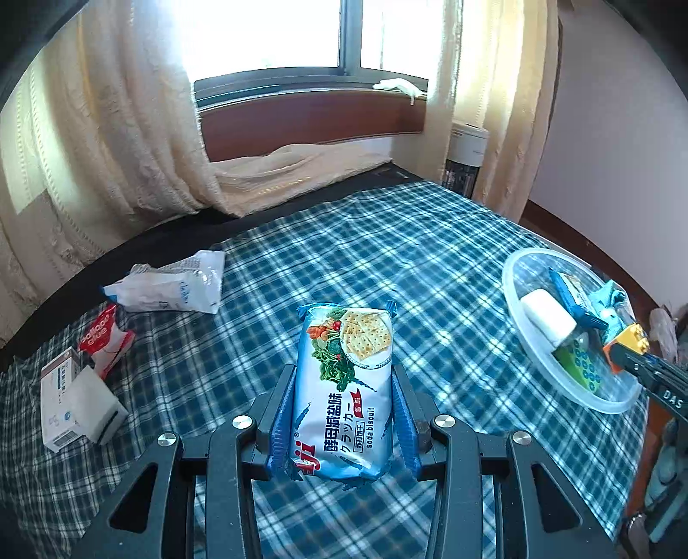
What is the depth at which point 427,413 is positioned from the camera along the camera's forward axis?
0.084 meters

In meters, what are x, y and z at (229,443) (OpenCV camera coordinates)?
(-0.035, 0.043, 0.067)

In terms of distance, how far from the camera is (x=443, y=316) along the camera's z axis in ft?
0.773

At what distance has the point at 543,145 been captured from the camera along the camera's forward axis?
84.9 centimetres

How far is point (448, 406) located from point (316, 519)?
12.3 cm

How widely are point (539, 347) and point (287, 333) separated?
0.214 m

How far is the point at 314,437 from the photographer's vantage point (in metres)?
0.094

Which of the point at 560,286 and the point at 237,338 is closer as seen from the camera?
the point at 237,338

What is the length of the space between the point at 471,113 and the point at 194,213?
697mm

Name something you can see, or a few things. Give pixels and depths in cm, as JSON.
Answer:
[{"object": "plaid bed", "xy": [430, 267], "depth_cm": 28.2}, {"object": "soda biscuit pack", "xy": [344, 387], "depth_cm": 10.5}]

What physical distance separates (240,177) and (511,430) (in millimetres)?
418

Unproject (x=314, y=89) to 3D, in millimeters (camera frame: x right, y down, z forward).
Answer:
(-59, -403, 380)

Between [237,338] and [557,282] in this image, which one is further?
[557,282]

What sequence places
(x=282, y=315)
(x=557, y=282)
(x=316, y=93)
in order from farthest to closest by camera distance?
(x=316, y=93)
(x=557, y=282)
(x=282, y=315)

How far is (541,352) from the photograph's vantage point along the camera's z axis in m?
0.168

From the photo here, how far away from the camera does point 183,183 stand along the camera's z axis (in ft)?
0.844

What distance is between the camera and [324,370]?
0.109m

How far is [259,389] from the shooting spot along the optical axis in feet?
0.605
